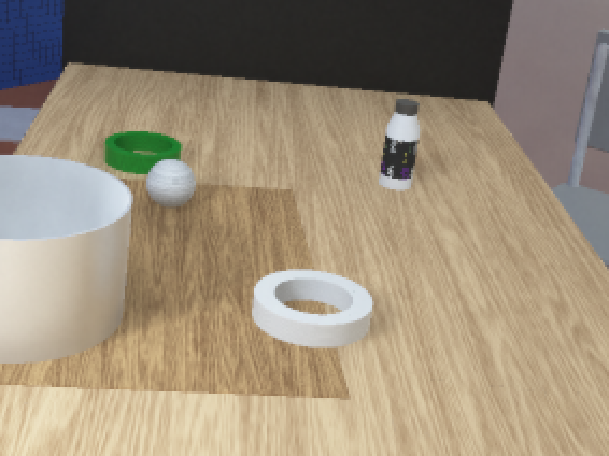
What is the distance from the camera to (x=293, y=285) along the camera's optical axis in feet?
3.49

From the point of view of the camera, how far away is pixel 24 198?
104.8cm

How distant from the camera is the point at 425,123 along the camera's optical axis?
5.533 feet

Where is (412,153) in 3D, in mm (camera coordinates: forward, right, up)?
(1384, 137, 95)

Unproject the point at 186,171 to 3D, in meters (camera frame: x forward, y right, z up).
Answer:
(1.232, -0.136, 0.065)

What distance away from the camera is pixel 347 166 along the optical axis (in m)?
1.46

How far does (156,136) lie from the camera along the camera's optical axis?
4.648ft

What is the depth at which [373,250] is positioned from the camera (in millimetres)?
1210

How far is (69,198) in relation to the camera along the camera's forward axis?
3.430 feet

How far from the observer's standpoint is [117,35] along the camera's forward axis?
1771 mm

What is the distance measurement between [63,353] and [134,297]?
13.1 centimetres
